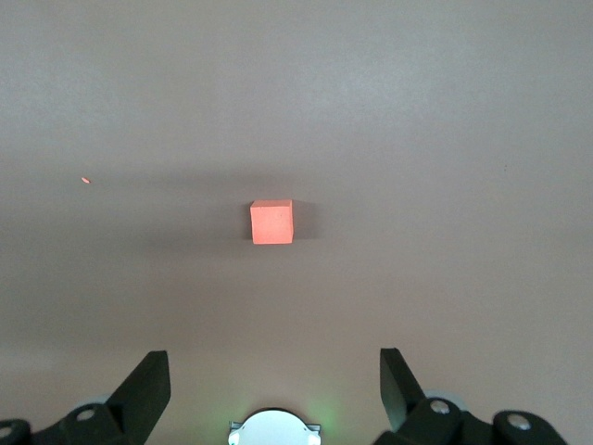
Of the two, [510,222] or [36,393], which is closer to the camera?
[510,222]

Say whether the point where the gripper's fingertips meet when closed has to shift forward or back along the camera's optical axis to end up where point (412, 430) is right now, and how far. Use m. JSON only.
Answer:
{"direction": "back", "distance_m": 0.070}

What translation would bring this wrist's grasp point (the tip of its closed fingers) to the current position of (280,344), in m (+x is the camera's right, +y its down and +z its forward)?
(-0.025, 0.170, 0.519)

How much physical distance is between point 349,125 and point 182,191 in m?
0.297

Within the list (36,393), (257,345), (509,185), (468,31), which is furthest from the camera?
(36,393)

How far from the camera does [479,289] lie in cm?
63.9

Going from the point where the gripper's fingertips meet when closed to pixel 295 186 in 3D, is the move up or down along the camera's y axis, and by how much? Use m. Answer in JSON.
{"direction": "up", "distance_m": 0.122}

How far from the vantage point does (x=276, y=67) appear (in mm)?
548

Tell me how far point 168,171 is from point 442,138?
451mm

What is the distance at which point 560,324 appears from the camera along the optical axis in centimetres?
65.2

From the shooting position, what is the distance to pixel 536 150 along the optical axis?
1.871 ft

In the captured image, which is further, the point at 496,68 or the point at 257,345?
the point at 257,345

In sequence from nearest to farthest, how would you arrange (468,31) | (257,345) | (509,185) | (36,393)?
(468,31)
(509,185)
(257,345)
(36,393)

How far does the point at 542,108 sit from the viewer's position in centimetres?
55.2

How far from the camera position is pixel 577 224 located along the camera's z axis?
1.971ft

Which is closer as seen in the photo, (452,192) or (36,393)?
(452,192)

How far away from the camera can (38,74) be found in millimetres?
561

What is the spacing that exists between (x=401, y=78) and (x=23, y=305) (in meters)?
0.790

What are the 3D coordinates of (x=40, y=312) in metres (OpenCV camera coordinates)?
(-0.494, 0.170, 0.679)

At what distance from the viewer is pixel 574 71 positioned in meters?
0.537

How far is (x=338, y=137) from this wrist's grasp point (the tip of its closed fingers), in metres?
0.462

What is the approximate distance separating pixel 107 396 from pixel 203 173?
0.511 m

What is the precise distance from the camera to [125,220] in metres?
0.624

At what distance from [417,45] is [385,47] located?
0.047 metres

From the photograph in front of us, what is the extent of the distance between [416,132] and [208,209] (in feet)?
1.203

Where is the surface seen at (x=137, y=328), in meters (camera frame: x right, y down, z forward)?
(-0.308, 0.200, 0.682)

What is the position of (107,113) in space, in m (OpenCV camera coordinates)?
(-0.310, -0.178, 0.575)
